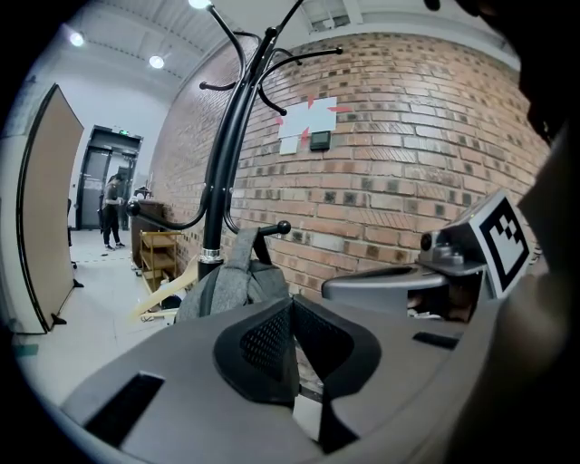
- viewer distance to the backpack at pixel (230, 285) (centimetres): 14.6
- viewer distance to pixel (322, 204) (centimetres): 51.6
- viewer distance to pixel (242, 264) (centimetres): 16.3
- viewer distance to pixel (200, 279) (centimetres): 20.5
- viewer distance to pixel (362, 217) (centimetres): 44.7
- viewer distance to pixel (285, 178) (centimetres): 59.4
